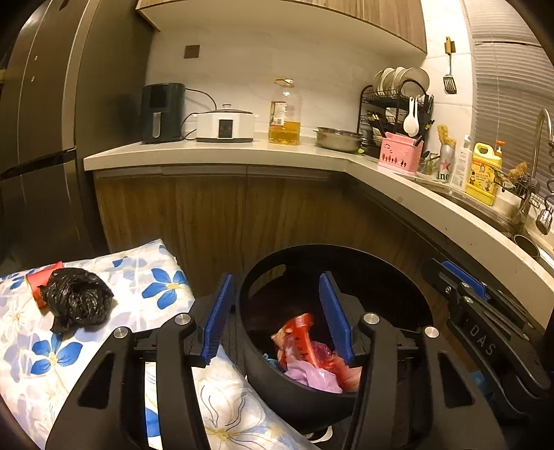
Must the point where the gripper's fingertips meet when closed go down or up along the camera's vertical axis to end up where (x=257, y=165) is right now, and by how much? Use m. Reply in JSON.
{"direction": "up", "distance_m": 0.235}

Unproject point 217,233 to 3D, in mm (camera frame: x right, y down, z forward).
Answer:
(-211, 24, 768)

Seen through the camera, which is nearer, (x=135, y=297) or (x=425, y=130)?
(x=135, y=297)

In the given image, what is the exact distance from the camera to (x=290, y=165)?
2.230 ft

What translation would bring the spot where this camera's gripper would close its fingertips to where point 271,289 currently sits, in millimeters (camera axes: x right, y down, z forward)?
(-5, 56, 169)

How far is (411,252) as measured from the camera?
1.379ft

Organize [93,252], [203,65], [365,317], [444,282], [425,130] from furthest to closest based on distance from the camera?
[203,65] > [93,252] > [425,130] > [444,282] > [365,317]

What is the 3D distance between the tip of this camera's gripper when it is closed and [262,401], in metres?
0.16

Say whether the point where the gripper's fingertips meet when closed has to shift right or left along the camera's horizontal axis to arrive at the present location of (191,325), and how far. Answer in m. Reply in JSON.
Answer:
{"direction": "left", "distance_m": 0.032}

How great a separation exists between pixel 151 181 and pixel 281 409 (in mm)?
737

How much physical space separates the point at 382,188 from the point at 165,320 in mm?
541

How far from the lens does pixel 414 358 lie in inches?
2.40

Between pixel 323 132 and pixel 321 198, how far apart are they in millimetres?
463

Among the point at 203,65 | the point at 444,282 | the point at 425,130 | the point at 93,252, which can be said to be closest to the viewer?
the point at 444,282

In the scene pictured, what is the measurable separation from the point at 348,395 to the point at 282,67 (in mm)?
1356

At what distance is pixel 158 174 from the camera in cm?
63.8

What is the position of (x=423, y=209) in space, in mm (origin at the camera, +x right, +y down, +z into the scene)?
(295, -33, 353)

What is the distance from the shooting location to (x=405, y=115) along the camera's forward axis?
30.80 inches

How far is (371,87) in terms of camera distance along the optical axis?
3.354 ft

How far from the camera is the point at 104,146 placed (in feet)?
2.16

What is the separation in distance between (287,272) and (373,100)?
1.23m

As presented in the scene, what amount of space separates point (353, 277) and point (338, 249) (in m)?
0.05

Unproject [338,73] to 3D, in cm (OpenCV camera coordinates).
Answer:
(38.7, -94.2, 102.7)

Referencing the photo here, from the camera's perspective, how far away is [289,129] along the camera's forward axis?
0.95 meters

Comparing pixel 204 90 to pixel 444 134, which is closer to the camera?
pixel 444 134

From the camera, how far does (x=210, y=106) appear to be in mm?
1017

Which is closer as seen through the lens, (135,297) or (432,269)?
(432,269)
